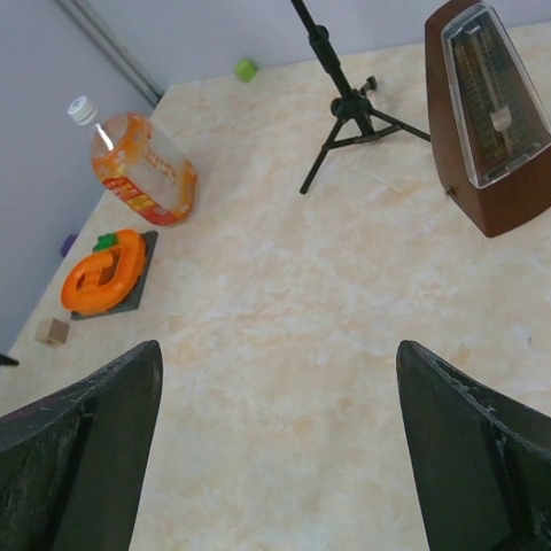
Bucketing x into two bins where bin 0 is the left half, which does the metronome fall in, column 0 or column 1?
Column 1
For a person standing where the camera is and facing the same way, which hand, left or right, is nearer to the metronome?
Right
